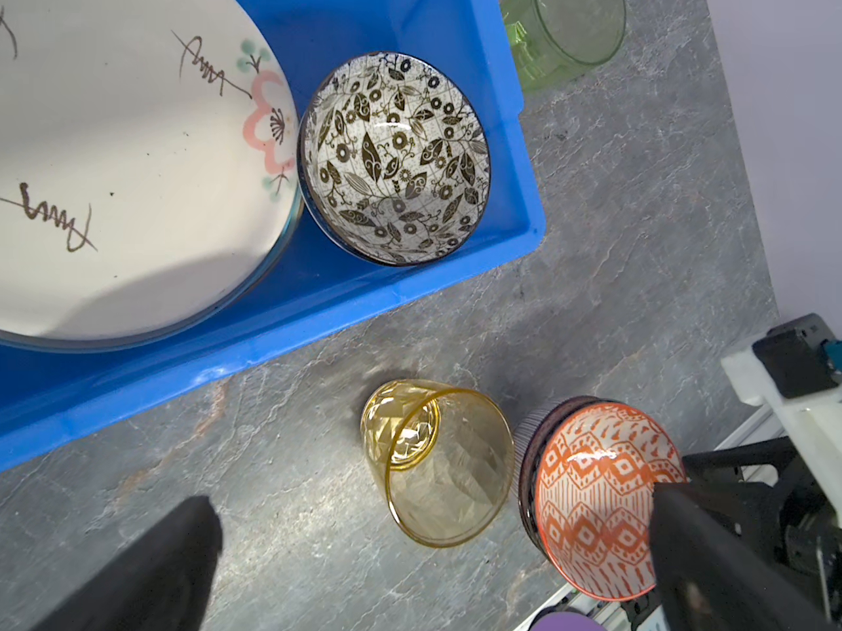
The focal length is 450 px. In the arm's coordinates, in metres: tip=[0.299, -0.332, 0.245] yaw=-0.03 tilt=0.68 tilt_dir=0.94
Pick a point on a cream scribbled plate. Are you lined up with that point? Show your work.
Cream scribbled plate: at (47, 123)
Spot straight below the gripper: (278, 377)
Error right in the image ≈ -0.121 m
Error up in the image ≈ 0.131 m
Image right, in the arm's axes = (cos(yaw), sin(yaw)) = (cos(-0.03), sin(-0.03)) = (1.000, -0.030)
Image up, in the arm's axes = (-sin(yaw), cos(yaw)) = (0.030, 1.000)
Move = error right × image right + error up × image up = -0.121 × (1.000, -0.030) + 0.131 × (0.030, 1.000) = (-0.117, 0.135) m
Goal = tip + move = (0.299, -0.332) + (-0.117, 0.135) = (0.182, -0.197) m
Distance to move = √((-0.117)² + 0.135²) = 0.179 m
Lined up (within 0.02 m)? 0.179 ≥ 0.02, so no
